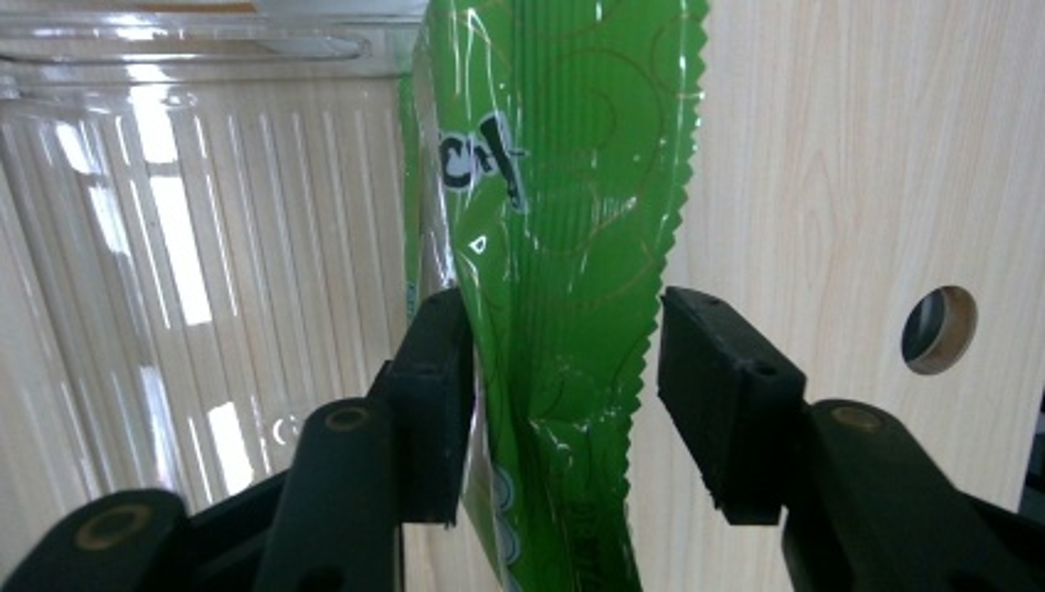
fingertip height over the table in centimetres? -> Around 10.5 cm.
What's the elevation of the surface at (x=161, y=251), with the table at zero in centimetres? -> Around 0.0 cm.
